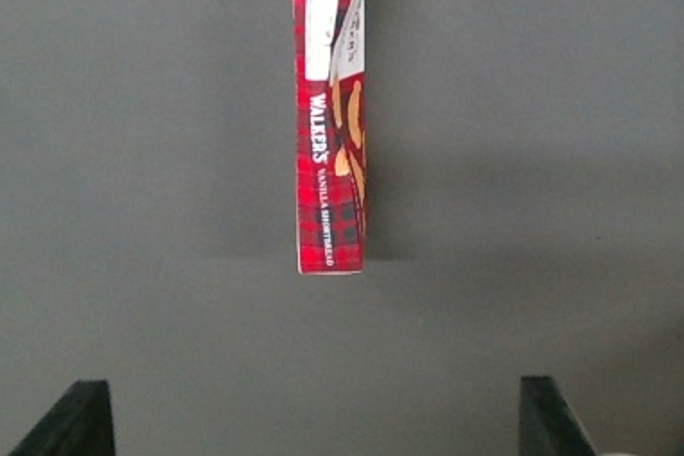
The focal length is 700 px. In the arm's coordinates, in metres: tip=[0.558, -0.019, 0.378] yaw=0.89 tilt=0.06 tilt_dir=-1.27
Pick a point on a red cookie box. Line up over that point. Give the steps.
Red cookie box: at (333, 105)
Where the gripper would land: (357, 134)
Offset right in the image ~ -0.014 m
Offset up in the image ~ 0.027 m
Image right, in the arm's axes = (cos(yaw), sin(yaw)) = (cos(0.89), sin(0.89)) = (0.629, 0.777)
Image up, in the arm's axes = (-sin(yaw), cos(yaw)) = (-0.777, 0.629)
Move = offset right * image right + offset up * image up = -0.014 * (0.629, 0.777) + 0.027 * (-0.777, 0.629) = (-0.030, 0.006) m
New position = tip + move = (0.558, -0.019) + (-0.030, 0.006) = (0.528, -0.013) m
Distance to move = sqrt((-0.030)**2 + 0.006**2) = 0.031 m
Lined up before the move (within 0.02 m)? 0.031 >= 0.02, so no
